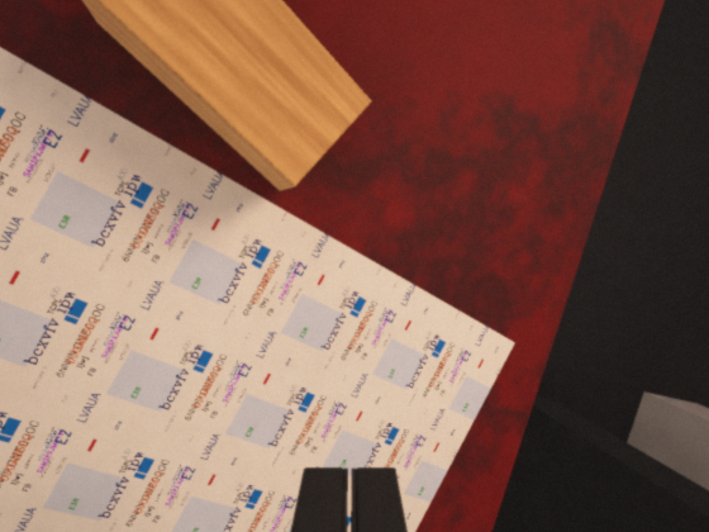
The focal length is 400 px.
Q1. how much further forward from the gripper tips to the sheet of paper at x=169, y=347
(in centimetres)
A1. 7.6

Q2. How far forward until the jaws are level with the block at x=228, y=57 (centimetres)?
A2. 7.5

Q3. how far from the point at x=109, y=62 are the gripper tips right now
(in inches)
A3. 6.6

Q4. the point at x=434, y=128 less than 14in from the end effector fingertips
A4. yes

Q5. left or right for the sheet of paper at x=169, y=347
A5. left

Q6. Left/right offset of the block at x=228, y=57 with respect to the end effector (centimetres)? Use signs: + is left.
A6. +3.8

